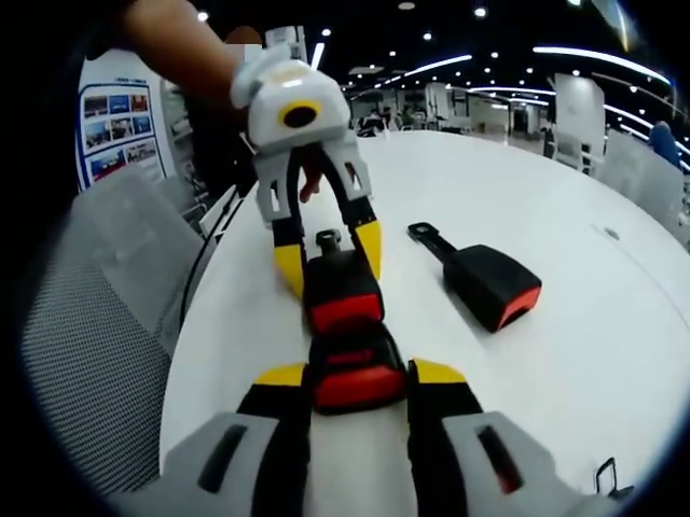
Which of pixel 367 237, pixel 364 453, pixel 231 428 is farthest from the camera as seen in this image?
pixel 367 237

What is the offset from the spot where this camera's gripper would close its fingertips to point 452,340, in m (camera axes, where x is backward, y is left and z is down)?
(-0.009, -0.061, -0.012)

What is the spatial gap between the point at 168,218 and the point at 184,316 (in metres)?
0.142

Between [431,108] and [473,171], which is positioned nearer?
[473,171]

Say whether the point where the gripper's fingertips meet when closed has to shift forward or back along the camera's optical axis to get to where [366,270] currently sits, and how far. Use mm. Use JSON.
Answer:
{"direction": "forward", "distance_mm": 39}

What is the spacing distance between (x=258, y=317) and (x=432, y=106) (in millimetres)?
6326

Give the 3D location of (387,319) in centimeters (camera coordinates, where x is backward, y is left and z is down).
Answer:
(-15.8, -2.4, 3.9)

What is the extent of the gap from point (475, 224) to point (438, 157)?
431 millimetres

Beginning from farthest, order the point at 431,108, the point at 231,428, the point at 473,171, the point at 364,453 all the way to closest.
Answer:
the point at 431,108, the point at 473,171, the point at 364,453, the point at 231,428

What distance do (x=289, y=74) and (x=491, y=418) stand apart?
8.13 inches

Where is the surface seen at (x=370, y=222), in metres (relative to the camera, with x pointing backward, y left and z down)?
(-0.182, -0.014, -0.034)

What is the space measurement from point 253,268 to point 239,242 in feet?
0.277

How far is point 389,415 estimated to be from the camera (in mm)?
102

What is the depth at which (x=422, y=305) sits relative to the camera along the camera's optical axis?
16.4 cm

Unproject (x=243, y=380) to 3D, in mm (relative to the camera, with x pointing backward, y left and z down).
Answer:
(-127, 74, 79)

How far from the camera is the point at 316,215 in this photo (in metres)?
0.322

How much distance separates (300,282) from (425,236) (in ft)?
0.446

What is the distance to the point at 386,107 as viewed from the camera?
4987mm

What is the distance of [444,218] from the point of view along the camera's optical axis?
0.884 ft

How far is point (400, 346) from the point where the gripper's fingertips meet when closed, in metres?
0.031

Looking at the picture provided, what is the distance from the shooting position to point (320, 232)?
0.269 metres

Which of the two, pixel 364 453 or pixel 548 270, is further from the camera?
pixel 548 270

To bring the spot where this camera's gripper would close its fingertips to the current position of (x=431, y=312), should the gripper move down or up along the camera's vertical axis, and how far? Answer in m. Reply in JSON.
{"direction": "up", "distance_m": 0.027}

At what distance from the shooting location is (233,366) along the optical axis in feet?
0.445

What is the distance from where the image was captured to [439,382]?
0.268ft

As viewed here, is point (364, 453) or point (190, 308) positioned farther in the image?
point (190, 308)

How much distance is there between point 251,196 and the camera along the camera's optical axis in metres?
0.489
